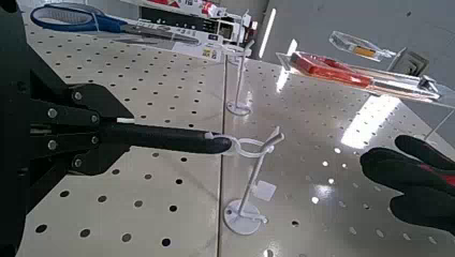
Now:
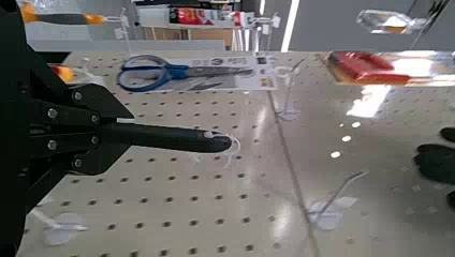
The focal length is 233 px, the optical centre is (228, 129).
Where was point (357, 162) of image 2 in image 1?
[303, 168]
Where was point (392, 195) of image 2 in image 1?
[335, 209]
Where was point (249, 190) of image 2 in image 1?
[159, 171]
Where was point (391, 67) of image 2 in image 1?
[351, 71]
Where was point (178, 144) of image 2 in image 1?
on the gripper
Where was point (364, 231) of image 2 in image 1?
[290, 244]
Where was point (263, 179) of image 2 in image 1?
[182, 164]
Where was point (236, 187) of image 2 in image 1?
[144, 166]
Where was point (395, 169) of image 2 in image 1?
[345, 183]
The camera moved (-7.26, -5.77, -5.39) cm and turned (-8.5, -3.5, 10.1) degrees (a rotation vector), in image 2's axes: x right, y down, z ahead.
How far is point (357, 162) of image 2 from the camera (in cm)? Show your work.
In image 1: (303, 168)
Lens distortion: small
Without the rotation = (303, 168) rotated by (8.5, 3.5, -10.1) degrees = (321, 119)
Parallax in y = 119 - 162 = -43 px
Pixels from centre = 119 - 129 = -10 px
Depth = (focal length * move down - pixels from centre * move ahead) / parallax = (233 * (-5.77) - (-10) * (-5.39)) / (-43) = (-1344.41 - 53.9) / (-43) = -1398.31 / (-43) = 32.5 cm
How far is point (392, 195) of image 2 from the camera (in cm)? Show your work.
In image 1: (335, 209)
Lens distortion: small
Without the rotation = (335, 209) rotated by (8.5, 3.5, -10.1) degrees = (358, 153)
Parallax in y = 153 - 195 = -42 px
Pixels from centre = 153 - 129 = 24 px
Depth = (focal length * move down - pixels from centre * move ahead) / parallax = (233 * (-5.77) - 24 * (-5.39)) / (-42) = (-1344.41 - (-129.36)) / (-42) = -1215.05 / (-42) = 28.9 cm
